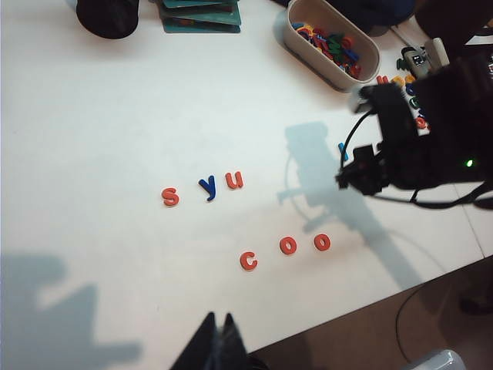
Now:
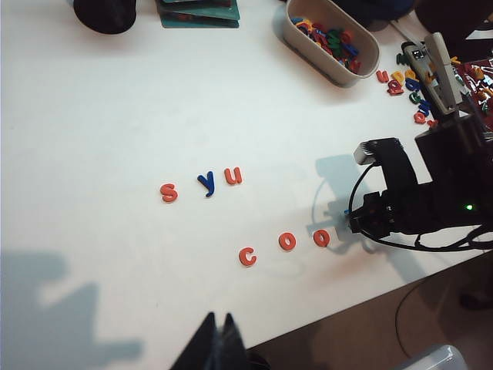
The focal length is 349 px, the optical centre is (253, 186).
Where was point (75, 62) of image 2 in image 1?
[78, 66]
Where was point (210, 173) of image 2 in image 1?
[211, 177]
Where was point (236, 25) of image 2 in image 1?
[237, 30]
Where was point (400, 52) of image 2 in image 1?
[400, 58]
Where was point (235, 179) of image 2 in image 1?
[236, 184]
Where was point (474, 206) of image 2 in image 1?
moved
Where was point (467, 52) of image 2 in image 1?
[467, 57]
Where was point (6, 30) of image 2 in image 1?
[9, 34]
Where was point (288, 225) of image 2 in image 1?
[289, 229]
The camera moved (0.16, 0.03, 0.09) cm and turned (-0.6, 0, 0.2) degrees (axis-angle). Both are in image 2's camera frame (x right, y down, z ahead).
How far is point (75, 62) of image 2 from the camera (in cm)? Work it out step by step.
Same point in image 1: (78, 66)
Lens distortion: small
With the camera's turn undone = (78, 66) rotated by (0.6, 0, -0.2) degrees = (77, 63)
Shift in x = 77 - 75 = 2 px, too small to triangulate
Depth ≈ 47.3 cm
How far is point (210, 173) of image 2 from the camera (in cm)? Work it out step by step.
Same point in image 1: (211, 177)
Lens distortion: small
With the camera's turn undone = (211, 177) rotated by (0.6, 0, -0.2) degrees = (211, 173)
Shift in x = 211 - 210 = 1 px, too small to triangulate
Depth ≈ 48.8 cm
